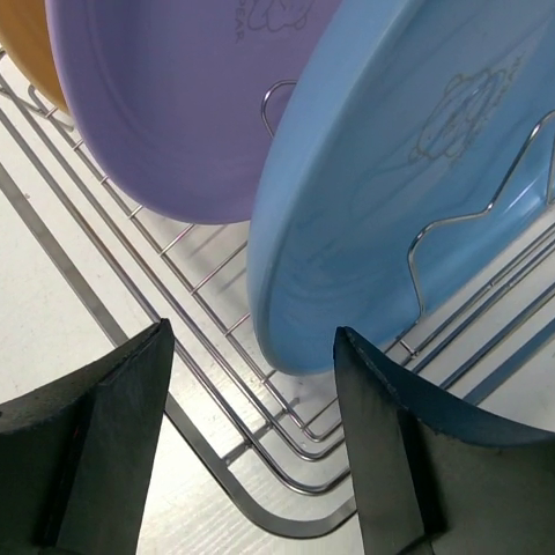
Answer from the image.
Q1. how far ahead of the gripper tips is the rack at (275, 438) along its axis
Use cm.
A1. 0.9 cm

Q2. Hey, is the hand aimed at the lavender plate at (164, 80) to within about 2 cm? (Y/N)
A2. N

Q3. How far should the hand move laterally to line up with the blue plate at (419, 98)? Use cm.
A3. right by 4.7 cm

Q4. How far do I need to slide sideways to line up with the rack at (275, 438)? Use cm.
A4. right by 0.9 cm

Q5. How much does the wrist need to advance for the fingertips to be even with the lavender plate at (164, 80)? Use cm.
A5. 8.2 cm

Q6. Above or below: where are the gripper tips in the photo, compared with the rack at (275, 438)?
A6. above

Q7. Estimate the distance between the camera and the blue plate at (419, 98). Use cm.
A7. 12.5 cm

